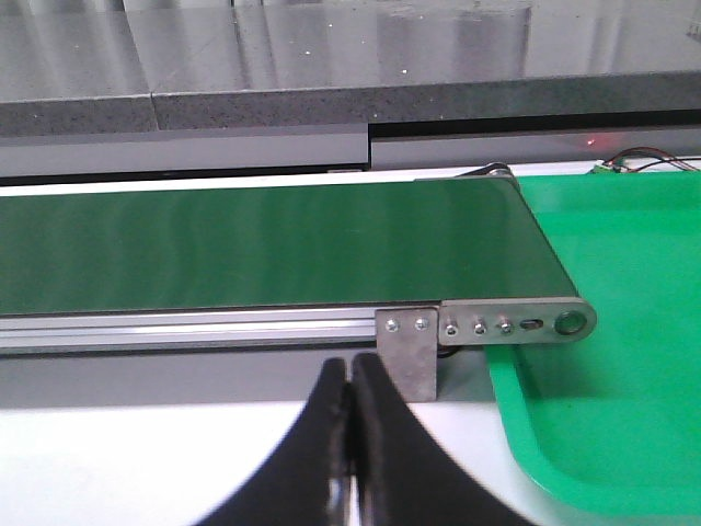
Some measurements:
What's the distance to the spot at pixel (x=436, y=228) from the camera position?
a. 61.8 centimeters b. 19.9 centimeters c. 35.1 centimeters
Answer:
c.
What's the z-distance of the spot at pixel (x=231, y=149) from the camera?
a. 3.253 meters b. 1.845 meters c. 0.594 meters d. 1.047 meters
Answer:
c.
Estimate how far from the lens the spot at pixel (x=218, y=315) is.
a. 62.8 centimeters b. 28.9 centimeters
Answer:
b.
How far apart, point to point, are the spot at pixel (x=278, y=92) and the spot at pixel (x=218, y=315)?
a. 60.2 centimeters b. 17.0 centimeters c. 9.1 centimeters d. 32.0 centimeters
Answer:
d.
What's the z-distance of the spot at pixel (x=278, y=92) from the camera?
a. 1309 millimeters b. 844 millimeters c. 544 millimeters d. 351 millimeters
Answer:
c.
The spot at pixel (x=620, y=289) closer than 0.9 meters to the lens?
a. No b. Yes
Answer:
b.
